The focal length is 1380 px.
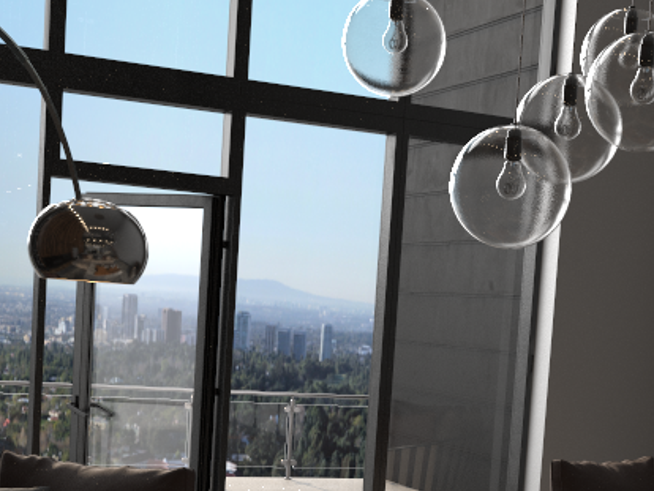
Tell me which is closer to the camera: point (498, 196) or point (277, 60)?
point (498, 196)

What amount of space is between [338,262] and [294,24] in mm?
1165

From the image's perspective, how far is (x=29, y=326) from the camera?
6450mm

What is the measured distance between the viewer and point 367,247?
7.09 m

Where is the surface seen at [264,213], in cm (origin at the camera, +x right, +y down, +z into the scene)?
(-30, -14, 689)

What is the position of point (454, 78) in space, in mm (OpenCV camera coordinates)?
(659, -847, 7288)

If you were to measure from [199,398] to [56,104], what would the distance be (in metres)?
1.50

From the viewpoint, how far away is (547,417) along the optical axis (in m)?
7.16

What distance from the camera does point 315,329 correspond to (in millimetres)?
6971

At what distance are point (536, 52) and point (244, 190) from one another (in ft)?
5.88

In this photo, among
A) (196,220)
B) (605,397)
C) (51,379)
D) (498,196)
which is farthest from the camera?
(51,379)

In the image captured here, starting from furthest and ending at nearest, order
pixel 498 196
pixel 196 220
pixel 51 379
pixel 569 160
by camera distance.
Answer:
pixel 51 379 → pixel 196 220 → pixel 569 160 → pixel 498 196

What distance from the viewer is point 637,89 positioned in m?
2.75

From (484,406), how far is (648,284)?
1106 millimetres

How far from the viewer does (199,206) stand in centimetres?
679

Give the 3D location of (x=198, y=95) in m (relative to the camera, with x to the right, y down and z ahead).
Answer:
(-0.59, -0.68, 6.67)

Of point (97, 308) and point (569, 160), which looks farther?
point (97, 308)

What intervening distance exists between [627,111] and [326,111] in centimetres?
420

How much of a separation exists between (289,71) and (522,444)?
2268 millimetres

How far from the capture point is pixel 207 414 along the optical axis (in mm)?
6737

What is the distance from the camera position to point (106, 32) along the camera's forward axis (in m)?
6.62

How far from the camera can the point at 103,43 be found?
6617 millimetres

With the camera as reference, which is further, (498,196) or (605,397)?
(605,397)
